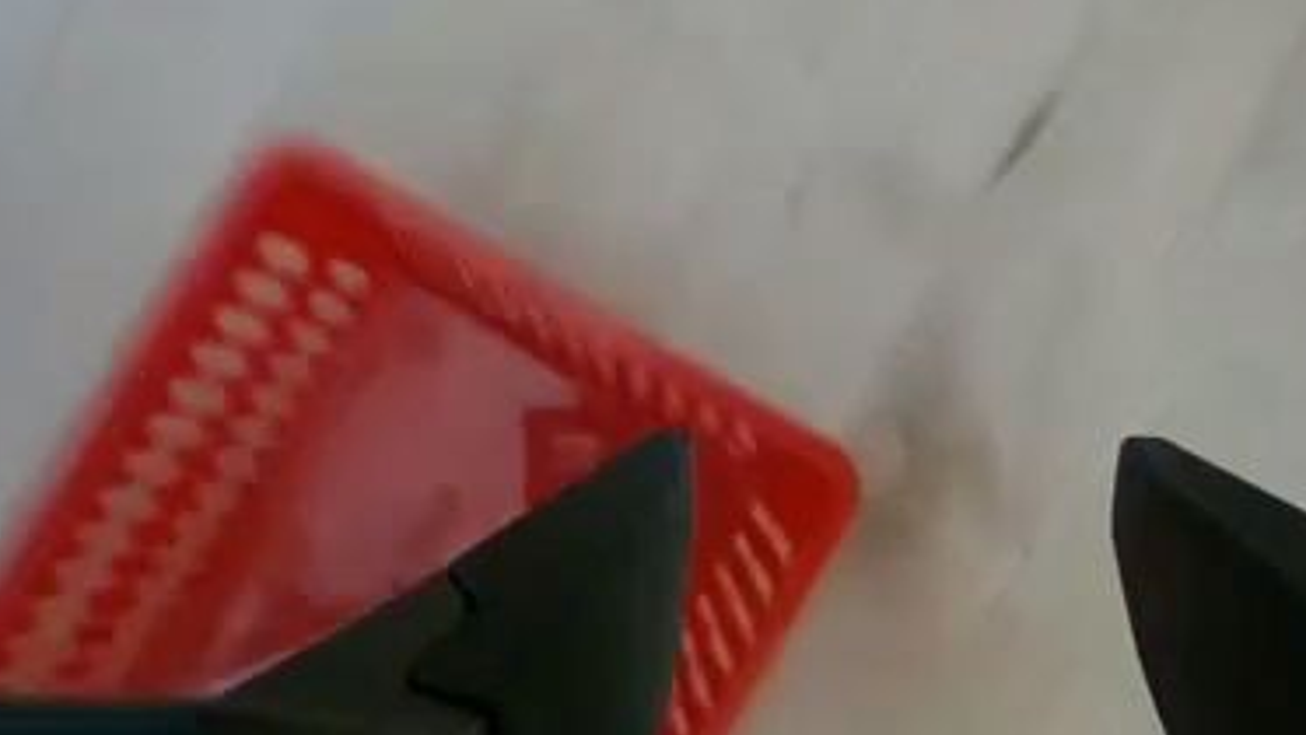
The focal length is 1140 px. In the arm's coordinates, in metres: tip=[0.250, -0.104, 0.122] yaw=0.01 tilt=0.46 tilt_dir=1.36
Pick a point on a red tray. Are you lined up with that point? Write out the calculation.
Red tray: at (369, 502)
Spot straight below the gripper: (809, 448)
Offset right in the picture ≈ -0.084 m
Offset up in the picture ≈ -0.013 m
Picture right, in the arm's axes = (cos(yaw), sin(yaw)) = (cos(0.01), sin(0.01)) = (1.000, 0.010)
Picture up, in the arm's axes = (-sin(yaw), cos(yaw)) = (-0.010, 1.000)
Move = offset right * picture right + offset up * picture up = -0.084 * (1.000, 0.010) + (-0.013) * (-0.010, 1.000) = (-0.084, -0.014) m
Target = tip + move = (0.250, -0.104) + (-0.084, -0.014) = (0.166, -0.118) m
Length of the move = sqrt((-0.084)^2 + (-0.014)^2) = 0.085 m
Lined up (within 0.02 m)? 0.085 >= 0.02, so no
